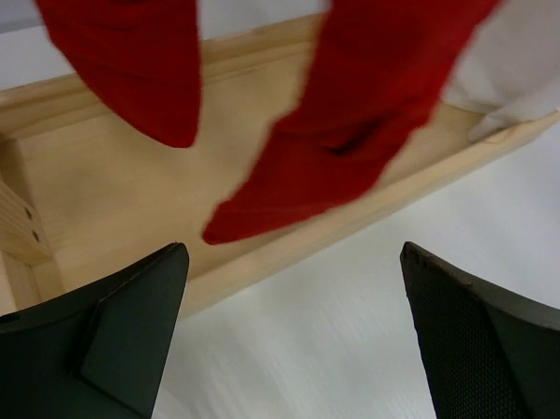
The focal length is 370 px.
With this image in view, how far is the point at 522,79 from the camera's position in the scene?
37.7 cm

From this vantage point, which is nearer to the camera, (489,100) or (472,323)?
(472,323)

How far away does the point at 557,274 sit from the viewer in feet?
1.246

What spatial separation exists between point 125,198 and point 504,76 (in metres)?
0.418

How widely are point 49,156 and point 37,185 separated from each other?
30mm

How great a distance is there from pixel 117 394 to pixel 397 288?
29.7 centimetres

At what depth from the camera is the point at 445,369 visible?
0.343 ft

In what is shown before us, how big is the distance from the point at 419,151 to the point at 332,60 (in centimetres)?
34.4

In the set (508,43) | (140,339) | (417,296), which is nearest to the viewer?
(140,339)

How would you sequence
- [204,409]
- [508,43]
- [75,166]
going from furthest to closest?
[508,43] > [75,166] > [204,409]

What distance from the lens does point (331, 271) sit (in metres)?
0.344

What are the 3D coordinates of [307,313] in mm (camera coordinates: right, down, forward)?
(25, 93, 325)

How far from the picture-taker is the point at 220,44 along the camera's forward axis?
14.65 inches

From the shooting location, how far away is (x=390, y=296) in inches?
13.51

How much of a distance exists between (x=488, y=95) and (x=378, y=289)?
26.6 cm

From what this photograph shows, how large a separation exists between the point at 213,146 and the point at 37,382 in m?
0.323

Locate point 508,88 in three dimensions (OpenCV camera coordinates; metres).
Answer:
(0.254, -0.135, 0.397)

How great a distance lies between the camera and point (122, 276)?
0.354 ft

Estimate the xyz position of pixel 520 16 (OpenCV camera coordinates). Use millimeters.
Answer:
(238, -192, 351)

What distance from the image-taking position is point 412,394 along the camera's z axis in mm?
311

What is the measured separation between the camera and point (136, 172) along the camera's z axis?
1.146 ft

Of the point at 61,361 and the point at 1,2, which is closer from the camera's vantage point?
the point at 61,361

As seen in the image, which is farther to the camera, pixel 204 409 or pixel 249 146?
pixel 249 146
